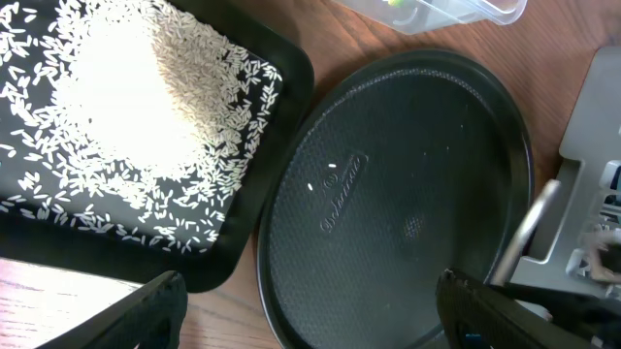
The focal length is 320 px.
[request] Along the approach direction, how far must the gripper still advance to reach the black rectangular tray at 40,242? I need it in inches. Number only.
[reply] 3.5
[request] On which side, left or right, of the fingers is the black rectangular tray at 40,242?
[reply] left
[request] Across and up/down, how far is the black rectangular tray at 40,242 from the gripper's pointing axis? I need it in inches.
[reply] 6.8 to the left; 2.1 down
